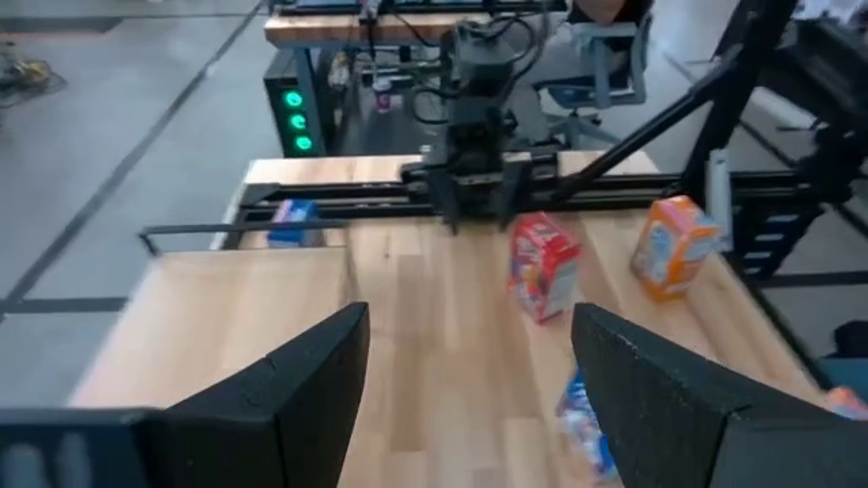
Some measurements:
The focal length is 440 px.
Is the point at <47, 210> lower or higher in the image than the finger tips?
higher
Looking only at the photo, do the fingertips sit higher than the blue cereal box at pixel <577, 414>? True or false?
true
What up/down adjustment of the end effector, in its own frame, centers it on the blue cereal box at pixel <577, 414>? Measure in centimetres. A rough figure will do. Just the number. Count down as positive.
24
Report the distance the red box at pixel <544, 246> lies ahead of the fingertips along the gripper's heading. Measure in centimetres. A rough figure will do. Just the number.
37
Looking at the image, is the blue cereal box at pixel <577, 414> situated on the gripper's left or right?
right
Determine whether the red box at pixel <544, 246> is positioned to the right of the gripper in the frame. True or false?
true
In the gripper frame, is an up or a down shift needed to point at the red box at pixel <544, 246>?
down
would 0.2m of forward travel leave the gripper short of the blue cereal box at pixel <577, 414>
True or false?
true
